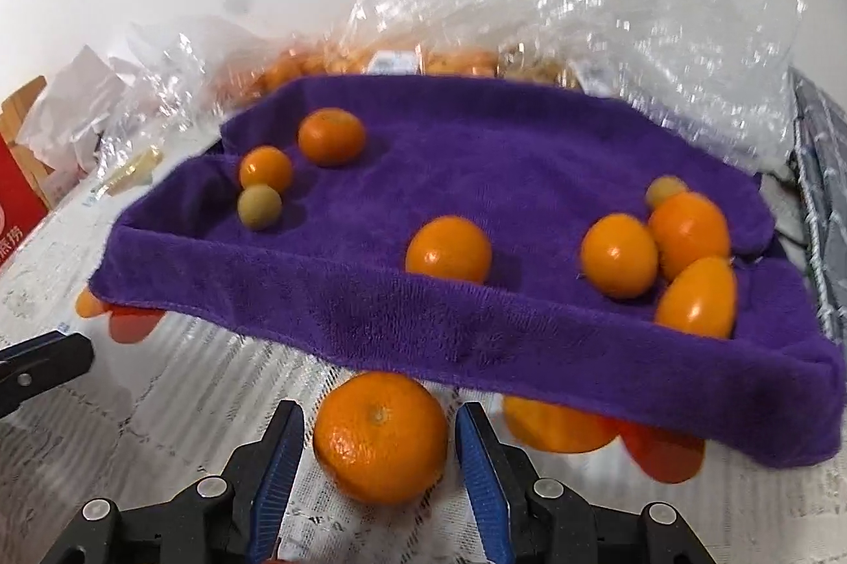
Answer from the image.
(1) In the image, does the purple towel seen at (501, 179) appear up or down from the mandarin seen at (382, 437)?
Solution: up
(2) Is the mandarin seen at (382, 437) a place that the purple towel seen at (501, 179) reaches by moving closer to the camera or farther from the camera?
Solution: closer
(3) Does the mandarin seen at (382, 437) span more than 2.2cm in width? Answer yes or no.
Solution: yes
